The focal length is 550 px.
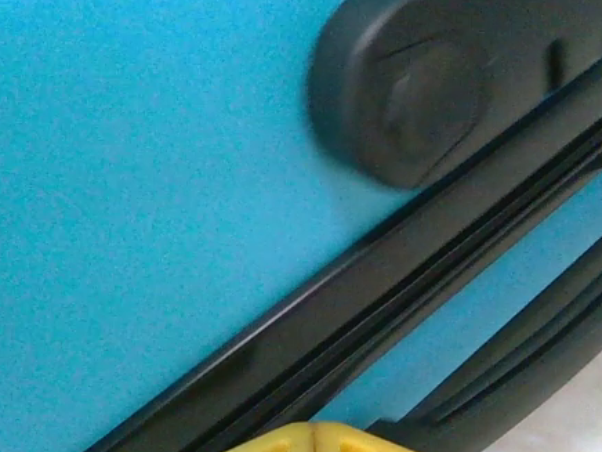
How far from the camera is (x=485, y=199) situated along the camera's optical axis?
0.352 feet

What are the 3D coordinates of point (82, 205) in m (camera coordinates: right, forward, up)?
(-0.028, 0.069, 0.003)

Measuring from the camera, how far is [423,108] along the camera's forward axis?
8.2 centimetres

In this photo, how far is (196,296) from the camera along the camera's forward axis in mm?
85

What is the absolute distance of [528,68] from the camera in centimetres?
9.1

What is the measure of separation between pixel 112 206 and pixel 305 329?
1.66 inches

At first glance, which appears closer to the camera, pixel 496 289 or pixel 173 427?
pixel 173 427

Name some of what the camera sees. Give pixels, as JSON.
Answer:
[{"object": "luggage", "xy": [73, 116]}]

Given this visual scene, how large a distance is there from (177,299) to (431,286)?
0.052m

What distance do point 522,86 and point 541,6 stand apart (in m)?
0.013

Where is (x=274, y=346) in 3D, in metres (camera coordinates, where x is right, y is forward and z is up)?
(-0.005, 0.096, -0.021)

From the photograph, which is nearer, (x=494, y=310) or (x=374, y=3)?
(x=374, y=3)

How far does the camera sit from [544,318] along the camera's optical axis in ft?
0.425

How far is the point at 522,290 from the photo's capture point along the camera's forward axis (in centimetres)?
12.7

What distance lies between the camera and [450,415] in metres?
0.122

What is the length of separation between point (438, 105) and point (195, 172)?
3.8 cm

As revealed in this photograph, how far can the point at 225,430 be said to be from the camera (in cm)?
9.7

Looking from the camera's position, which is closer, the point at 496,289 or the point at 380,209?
the point at 380,209
